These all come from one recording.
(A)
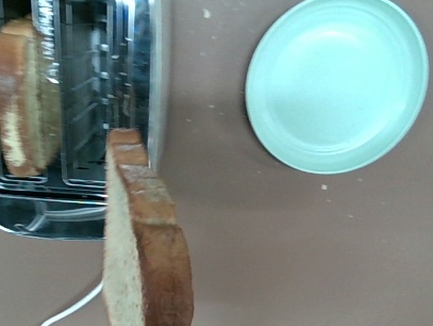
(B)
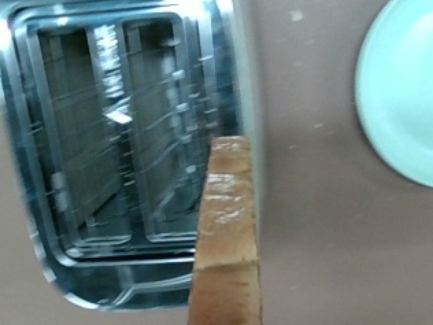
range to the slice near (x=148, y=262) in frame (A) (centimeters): 14.2
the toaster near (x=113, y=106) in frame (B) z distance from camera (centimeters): 33.5
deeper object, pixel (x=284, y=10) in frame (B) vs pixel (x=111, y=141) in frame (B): pixel (x=284, y=10) in frame (B)
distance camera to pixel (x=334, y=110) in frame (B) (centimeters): 49.9
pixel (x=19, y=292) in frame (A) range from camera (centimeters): 56.5
